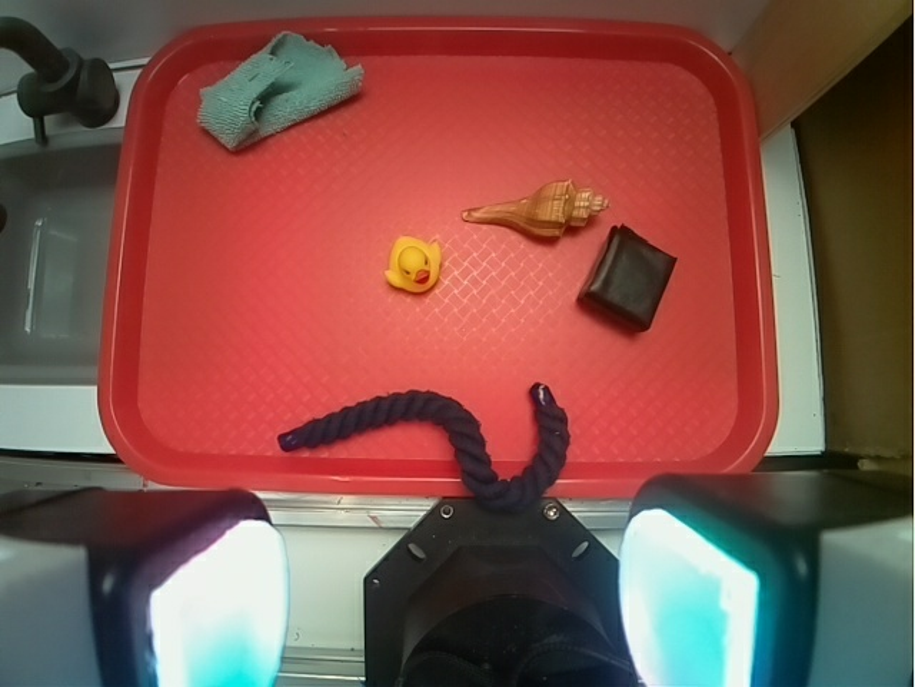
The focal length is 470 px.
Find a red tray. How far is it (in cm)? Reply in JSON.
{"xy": [258, 286], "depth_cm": 29.7}
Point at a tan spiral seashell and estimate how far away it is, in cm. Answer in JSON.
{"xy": [543, 209], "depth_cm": 27.4}
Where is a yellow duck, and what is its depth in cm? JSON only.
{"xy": [412, 262], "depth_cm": 27.4}
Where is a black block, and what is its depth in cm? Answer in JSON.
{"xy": [629, 278], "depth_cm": 27.0}
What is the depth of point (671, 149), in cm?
30.0
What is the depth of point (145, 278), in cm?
29.9
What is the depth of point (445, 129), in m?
0.304
